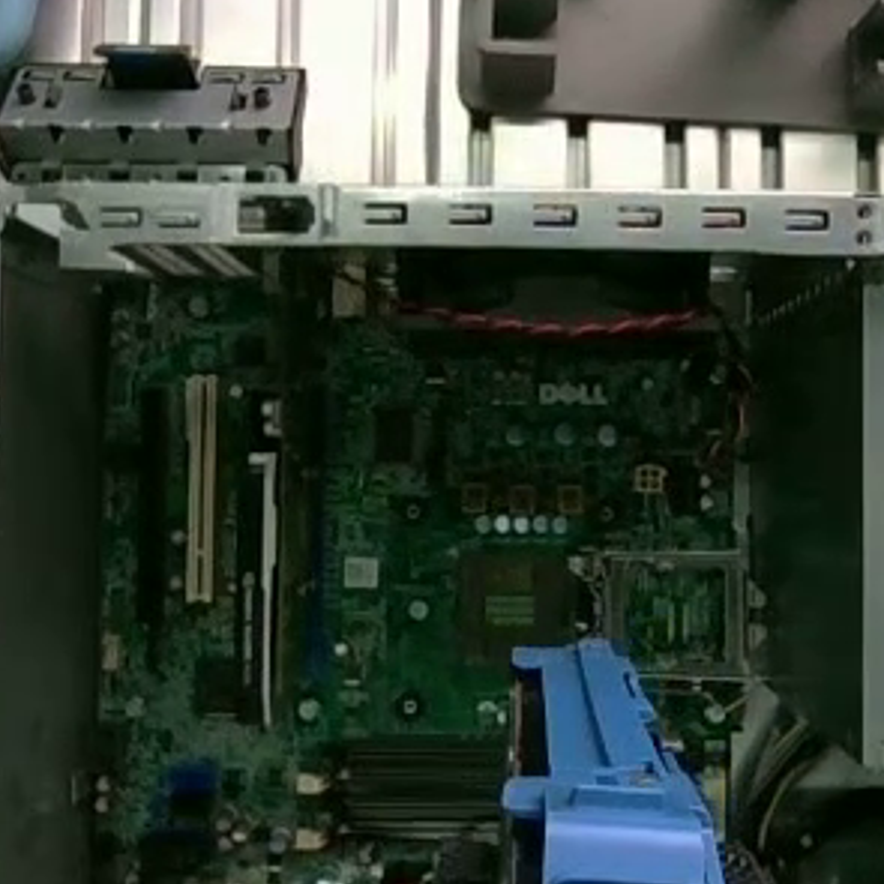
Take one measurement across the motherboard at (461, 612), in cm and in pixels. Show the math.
Physical size ≈ 24.3 cm
Opposite edges: (107, 604), (748, 620)
Size in pixels = √((748 − 107)² + (620 − 604)²) = 641 px
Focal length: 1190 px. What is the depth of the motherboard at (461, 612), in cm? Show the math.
Distance from the camera = focal length × physical size / size in pixels = 1190 × 24.3 / 641 = 45.1 cm
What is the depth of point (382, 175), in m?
0.48
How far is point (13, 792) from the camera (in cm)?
34.2
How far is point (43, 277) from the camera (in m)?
0.36
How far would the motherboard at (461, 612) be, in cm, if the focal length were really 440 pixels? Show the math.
Distance from the camera = focal length × physical size / size in pixels = 440 × 24.3 / 641 = 16.7 cm
